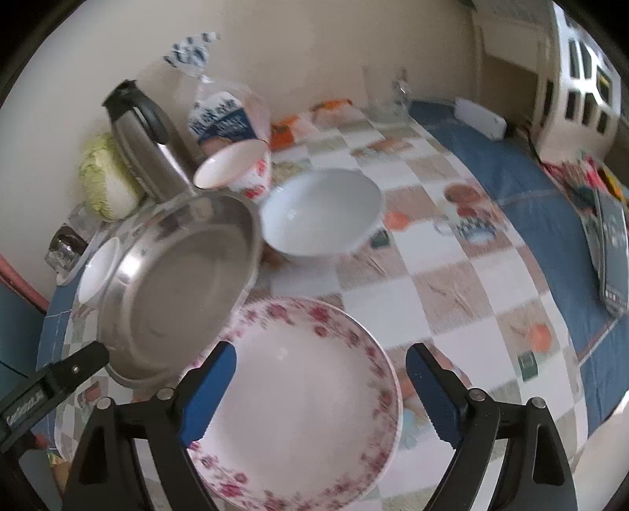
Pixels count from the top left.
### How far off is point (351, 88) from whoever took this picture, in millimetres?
That's 420 millimetres.

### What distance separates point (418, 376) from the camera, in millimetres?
93 millimetres, roughly.

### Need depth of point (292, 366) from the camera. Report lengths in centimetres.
Close to 19 centimetres.

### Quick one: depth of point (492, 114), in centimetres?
The camera is 28 centimetres from point (492, 114).

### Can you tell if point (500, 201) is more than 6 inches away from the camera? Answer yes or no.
yes

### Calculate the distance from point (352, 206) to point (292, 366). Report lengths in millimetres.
Around 161 millimetres.

